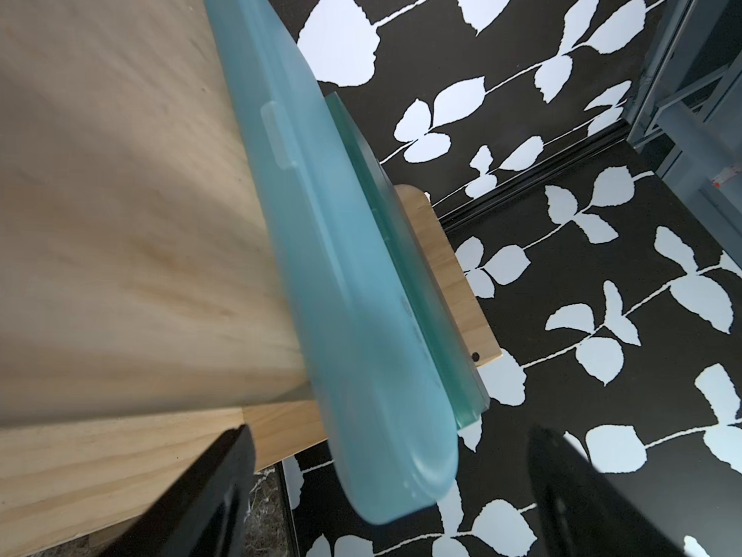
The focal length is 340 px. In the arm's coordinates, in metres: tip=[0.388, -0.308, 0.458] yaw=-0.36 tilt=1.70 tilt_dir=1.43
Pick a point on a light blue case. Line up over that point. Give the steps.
Light blue case: at (373, 375)
Where the gripper would land: (396, 443)
Offset right in the image: about -0.020 m
Offset up in the image: about 0.000 m
Image right, in the arm's axes = (cos(yaw), sin(yaw)) = (cos(-0.36), sin(-0.36)) = (0.936, -0.352)
Image up, in the arm's axes = (-sin(yaw), cos(yaw)) = (0.352, 0.936)
Move = offset right * image right + offset up * image up = -0.020 * (0.936, -0.352) + 0.000 * (0.352, 0.936) = (-0.019, 0.007) m
Goal = tip + move = (0.388, -0.308) + (-0.019, 0.007) = (0.369, -0.301) m
Distance to move = sqrt((-0.019)^2 + 0.007^2) = 0.02025 m
Lined up to begin with (within 0.02 m)? 0.02025 >= 0.02, so no
